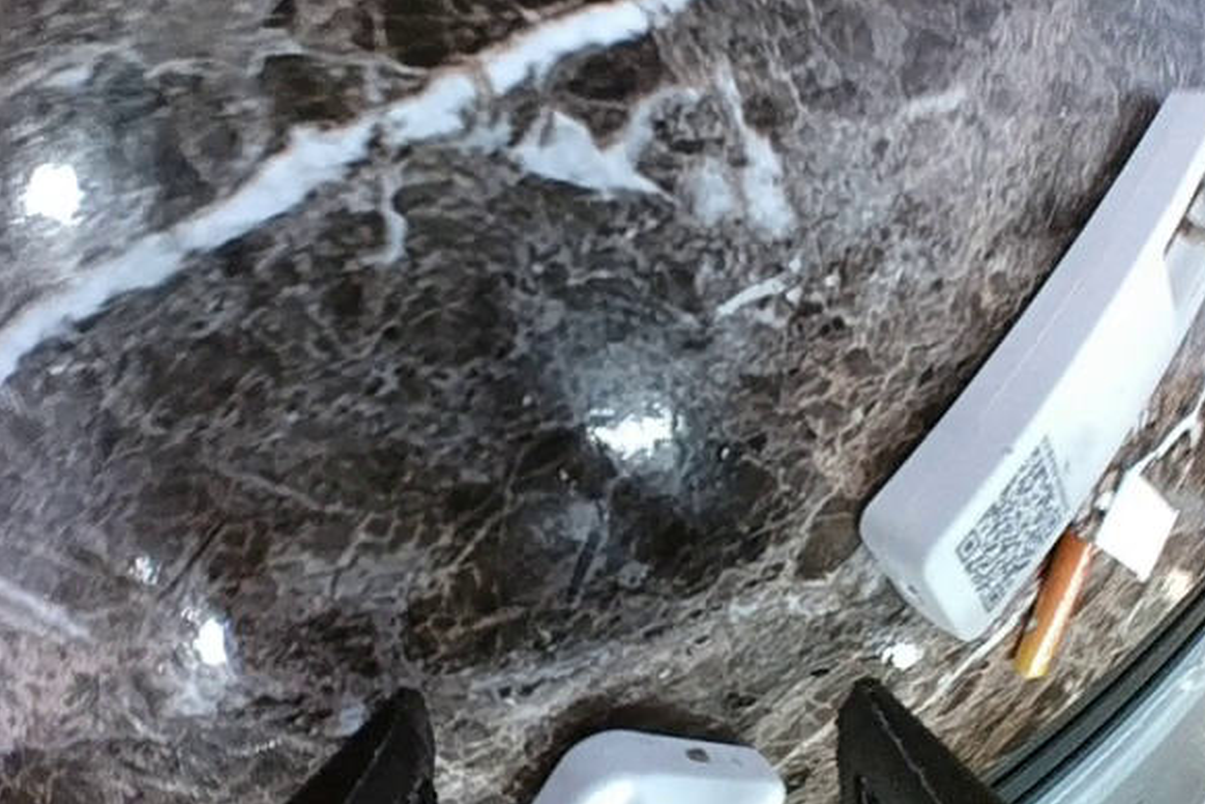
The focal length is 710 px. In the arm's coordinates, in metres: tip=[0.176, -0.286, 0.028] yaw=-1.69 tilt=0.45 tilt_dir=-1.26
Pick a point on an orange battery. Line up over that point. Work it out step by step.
Orange battery: pixel (1069, 562)
Spot straight below the gripper: (588, 648)
Offset right in the picture ~ 0.129 m
Offset up in the picture ~ -0.020 m (measured in the arm's xy plane; from this camera angle, the point appears above the landing spot)
Picture right, in the arm's axes = (cos(yaw), sin(yaw)) = (cos(-1.69), sin(-1.69)) = (-0.119, -0.993)
Picture up, in the arm's axes = (-sin(yaw), cos(yaw)) = (0.993, -0.119)
Move = offset right * picture right + offset up * picture up = 0.129 * (-0.119, -0.993) + (-0.020) * (0.993, -0.119) = (-0.035, -0.126) m
Target = tip + move = (0.176, -0.286) + (-0.035, -0.126) = (0.141, -0.412) m
Distance to move = sqrt((-0.035)**2 + (-0.126)**2) = 0.131 m
Lined up already (within 0.02 m)? 0.131 >= 0.02, so no
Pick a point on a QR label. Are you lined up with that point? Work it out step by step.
QR label: pixel (1023, 521)
Spot straight below the gripper: (588, 648)
Offset right in the picture ~ 0.078 m
Offset up in the picture ~ 0.013 m
Picture right, in the arm's axes = (cos(yaw), sin(yaw)) = (cos(-1.69), sin(-1.69)) = (-0.119, -0.993)
Picture up, in the arm's axes = (-sin(yaw), cos(yaw)) = (0.993, -0.119)
Move = offset right * picture right + offset up * picture up = 0.078 * (-0.119, -0.993) + 0.013 * (0.993, -0.119) = (0.004, -0.079) m
Target = tip + move = (0.176, -0.286) + (0.004, -0.079) = (0.180, -0.365) m
Distance to move = sqrt(0.004**2 + (-0.079)**2) = 0.079 m
Lined up (within 0.02 m)? 0.079 >= 0.02, so no
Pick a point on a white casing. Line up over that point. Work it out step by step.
White casing: pixel (974, 510)
Spot straight below the gripper: (588, 648)
Offset right in the picture ~ 0.062 m
Offset up in the picture ~ 0.021 m
Picture right, in the arm's axes = (cos(yaw), sin(yaw)) = (cos(-1.69), sin(-1.69)) = (-0.119, -0.993)
Picture up, in the arm's axes = (-sin(yaw), cos(yaw)) = (0.993, -0.119)
Move = offset right * picture right + offset up * picture up = 0.062 * (-0.119, -0.993) + 0.021 * (0.993, -0.119) = (0.013, -0.064) m
Target = tip + move = (0.176, -0.286) + (0.013, -0.064) = (0.189, -0.350) m
Distance to move = sqrt(0.013**2 + (-0.064)**2) = 0.065 m
Lined up already (within 0.02 m)? 0.065 >= 0.02, so no
